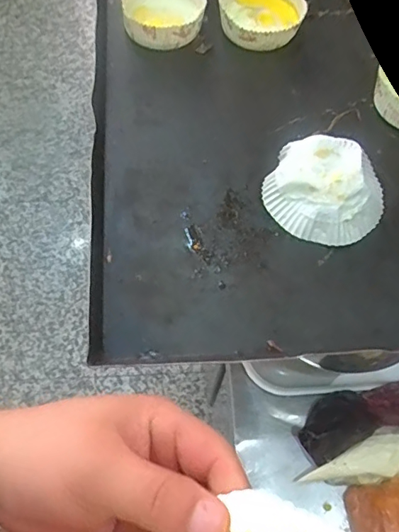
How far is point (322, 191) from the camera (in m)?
0.448
